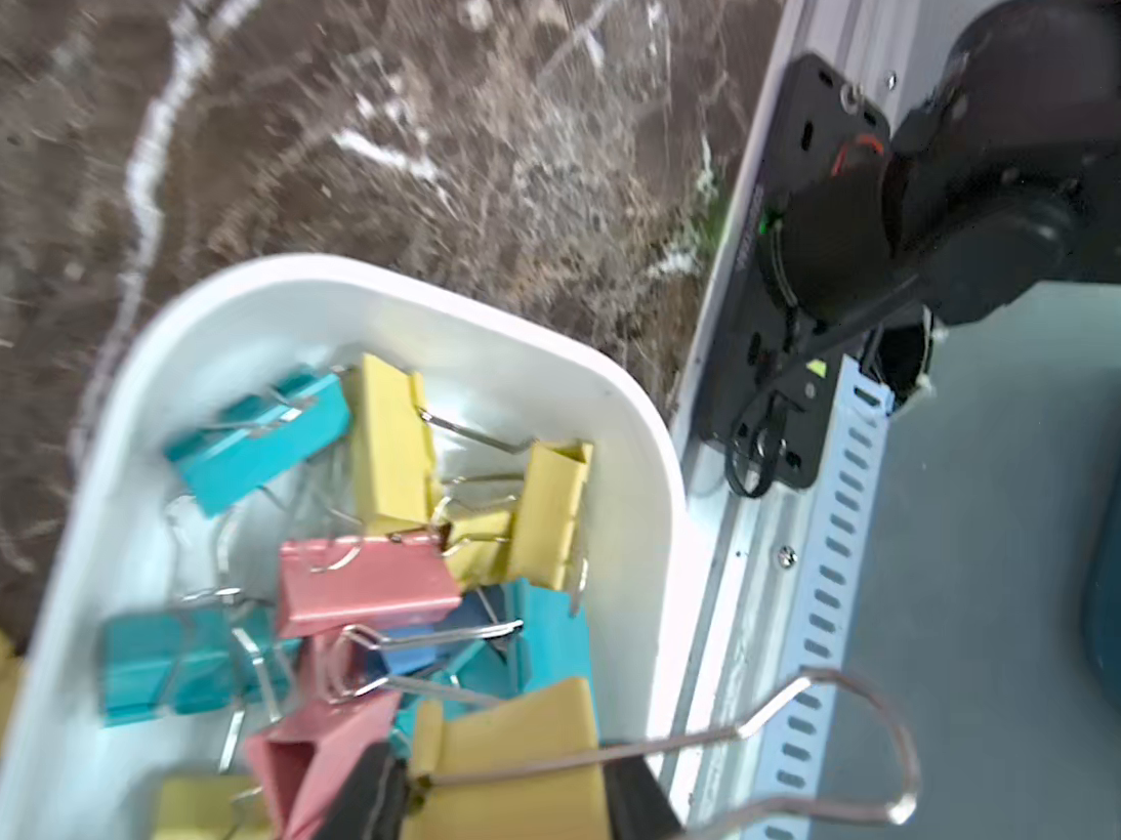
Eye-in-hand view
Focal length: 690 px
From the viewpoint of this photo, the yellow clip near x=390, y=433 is 8.5 inches away.
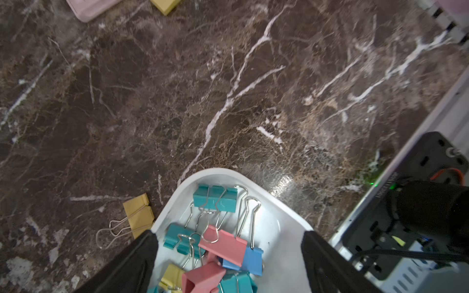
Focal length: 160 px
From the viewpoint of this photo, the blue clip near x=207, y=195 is 7.7 inches away.
